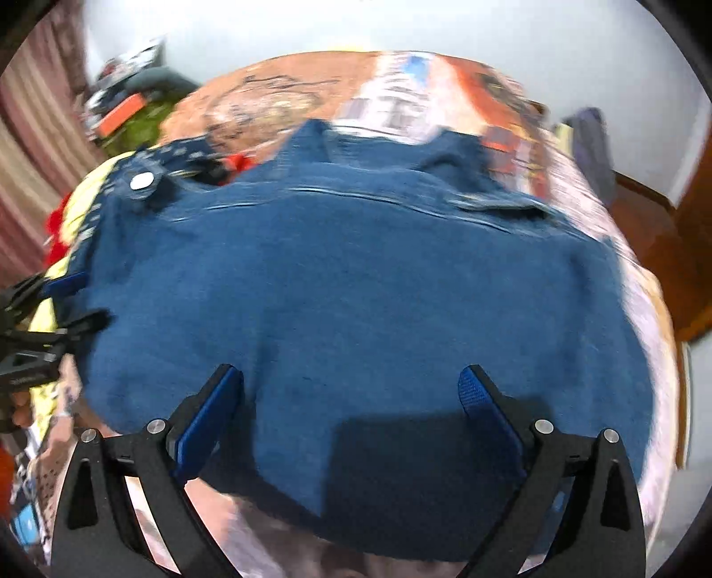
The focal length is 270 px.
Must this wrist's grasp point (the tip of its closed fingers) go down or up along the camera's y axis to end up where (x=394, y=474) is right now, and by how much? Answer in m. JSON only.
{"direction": "down", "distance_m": 0.034}

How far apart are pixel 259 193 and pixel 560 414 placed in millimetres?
238

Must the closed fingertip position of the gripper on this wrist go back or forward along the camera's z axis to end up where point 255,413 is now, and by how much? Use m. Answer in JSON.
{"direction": "back", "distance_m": 0.022}

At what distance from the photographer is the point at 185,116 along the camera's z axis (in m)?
0.382

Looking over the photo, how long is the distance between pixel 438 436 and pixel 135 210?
0.995ft

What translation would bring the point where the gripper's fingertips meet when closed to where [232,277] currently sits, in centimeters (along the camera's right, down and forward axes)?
(-6.4, -4.6, 1.0)

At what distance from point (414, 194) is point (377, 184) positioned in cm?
2.4

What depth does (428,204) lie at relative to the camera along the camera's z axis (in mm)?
156

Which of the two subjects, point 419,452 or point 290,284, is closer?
point 419,452

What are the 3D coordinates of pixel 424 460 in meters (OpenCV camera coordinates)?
(0.030, 0.065, 0.090)

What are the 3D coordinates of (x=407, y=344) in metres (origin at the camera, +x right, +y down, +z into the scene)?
(0.026, 0.022, 0.115)

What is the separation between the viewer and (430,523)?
7.7 cm

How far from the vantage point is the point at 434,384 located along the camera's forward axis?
0.106 metres

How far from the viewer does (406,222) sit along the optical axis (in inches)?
5.81

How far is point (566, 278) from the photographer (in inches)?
4.70

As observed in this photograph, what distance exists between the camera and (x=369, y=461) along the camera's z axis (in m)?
0.093

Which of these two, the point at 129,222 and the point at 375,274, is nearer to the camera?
the point at 375,274

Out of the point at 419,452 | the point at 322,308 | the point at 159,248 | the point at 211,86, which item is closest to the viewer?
the point at 419,452

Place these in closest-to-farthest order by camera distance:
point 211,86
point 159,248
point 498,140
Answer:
point 159,248 < point 498,140 < point 211,86

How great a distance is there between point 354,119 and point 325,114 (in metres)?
0.071

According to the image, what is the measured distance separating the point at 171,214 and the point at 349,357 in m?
0.215

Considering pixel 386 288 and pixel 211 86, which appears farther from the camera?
pixel 211 86

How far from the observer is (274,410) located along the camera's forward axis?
10.7 centimetres

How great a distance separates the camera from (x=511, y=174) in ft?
0.880

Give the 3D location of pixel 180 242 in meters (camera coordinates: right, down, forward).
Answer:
(-0.134, -0.041, 0.188)

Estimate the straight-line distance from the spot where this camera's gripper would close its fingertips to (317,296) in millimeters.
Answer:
39
